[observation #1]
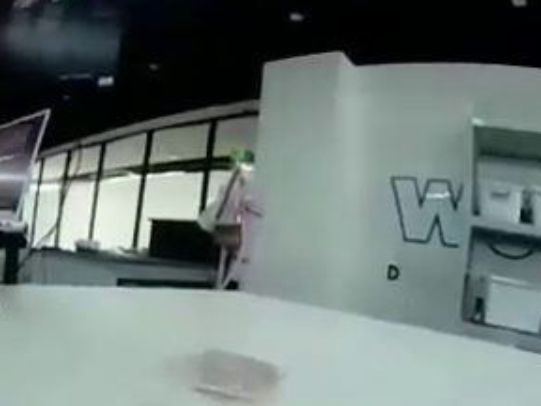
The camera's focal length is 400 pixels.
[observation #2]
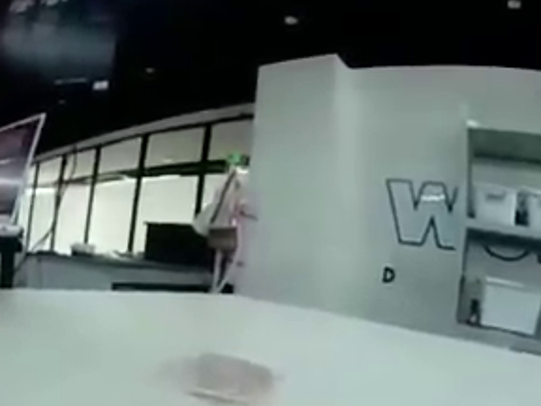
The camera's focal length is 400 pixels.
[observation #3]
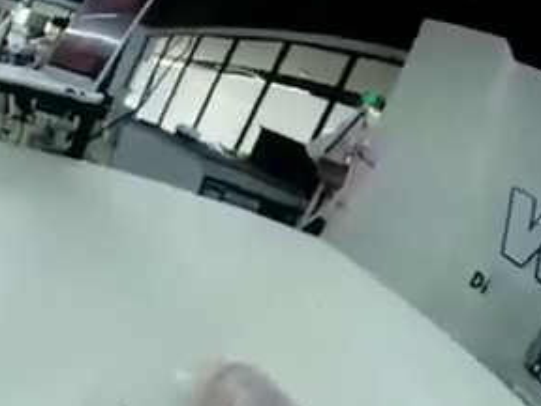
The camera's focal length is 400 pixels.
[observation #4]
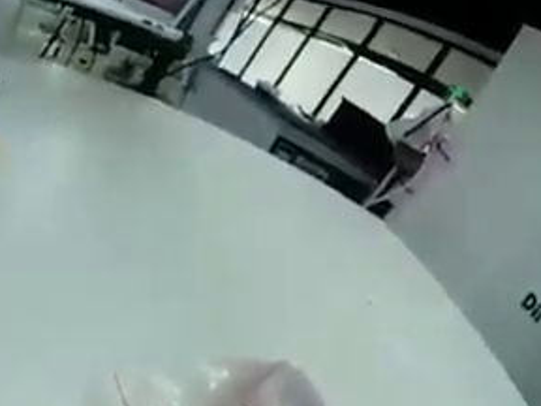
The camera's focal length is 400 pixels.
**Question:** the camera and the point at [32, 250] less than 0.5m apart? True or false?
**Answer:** true

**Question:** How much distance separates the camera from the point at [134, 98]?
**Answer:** about 0.66m

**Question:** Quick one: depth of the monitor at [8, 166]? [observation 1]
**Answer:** about 0.73m

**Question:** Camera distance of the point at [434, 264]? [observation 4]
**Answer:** about 2.86m

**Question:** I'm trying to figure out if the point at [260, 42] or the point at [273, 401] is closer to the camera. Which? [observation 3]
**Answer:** the point at [273, 401]

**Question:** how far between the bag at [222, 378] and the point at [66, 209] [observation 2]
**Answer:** about 5.67m

